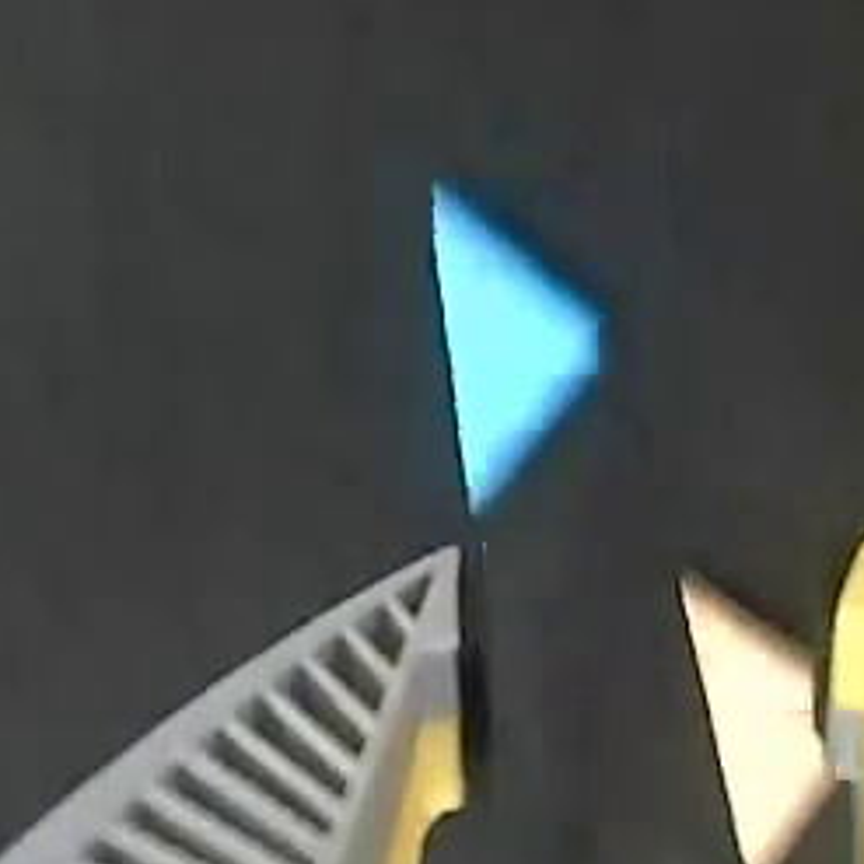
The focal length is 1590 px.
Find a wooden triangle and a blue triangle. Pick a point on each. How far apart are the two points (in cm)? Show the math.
Wooden triangle: at (753, 715), depth ≈ 25.6 cm
Blue triangle: at (515, 351), depth ≈ 24.1 cm
Difference across the image ≈ 7.0 cm
Depth difference = 25.6 − 24.1 = 1.5 cm
Distance = √(difference across the image² + depth difference²) = √(7.0² + 1.5²) = 7.2 cm
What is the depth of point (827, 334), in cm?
24.1
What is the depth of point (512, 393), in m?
0.242
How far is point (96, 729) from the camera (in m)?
0.277
